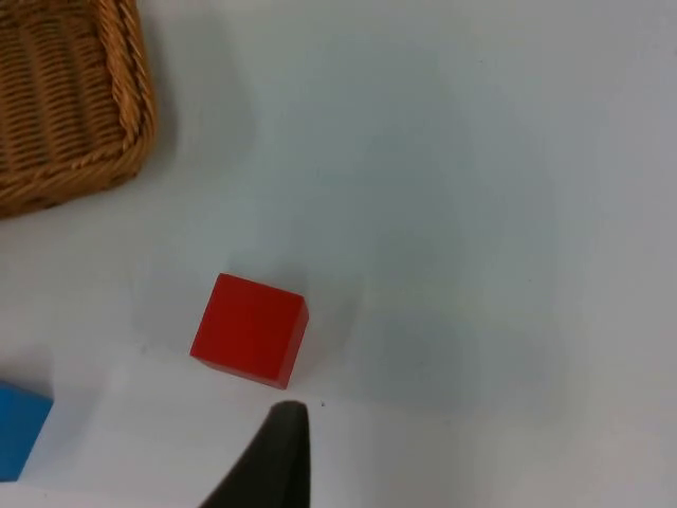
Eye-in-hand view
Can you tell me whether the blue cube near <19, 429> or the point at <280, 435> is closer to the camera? The point at <280, 435>
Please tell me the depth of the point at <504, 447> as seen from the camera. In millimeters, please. 374 millimeters
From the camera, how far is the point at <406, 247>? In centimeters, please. 41.1 centimeters
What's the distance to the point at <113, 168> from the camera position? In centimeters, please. 35.7 centimeters
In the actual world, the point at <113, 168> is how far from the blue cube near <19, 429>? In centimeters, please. 15.1 centimeters
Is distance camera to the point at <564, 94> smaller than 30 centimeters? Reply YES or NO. NO
